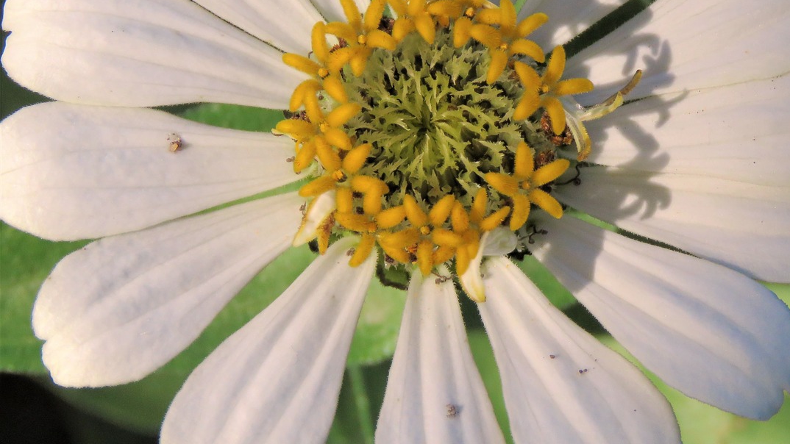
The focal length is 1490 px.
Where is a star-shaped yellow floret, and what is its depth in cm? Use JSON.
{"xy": [528, 185], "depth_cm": 10.0}
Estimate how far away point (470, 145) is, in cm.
10.4
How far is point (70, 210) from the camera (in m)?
0.10
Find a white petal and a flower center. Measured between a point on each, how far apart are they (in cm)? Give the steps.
White petal: pixel (743, 220), depth ≈ 9.8 cm
Flower center: pixel (429, 126), depth ≈ 10.5 cm
Difference in the image plane ≈ 2.2 cm
Depth difference = 10.5 − 9.8 = 0.7 cm
Distance = √(difference in the image plane² + depth difference²) = √(2.2² + 0.7²) = 2.3 cm
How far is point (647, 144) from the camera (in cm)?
10.3
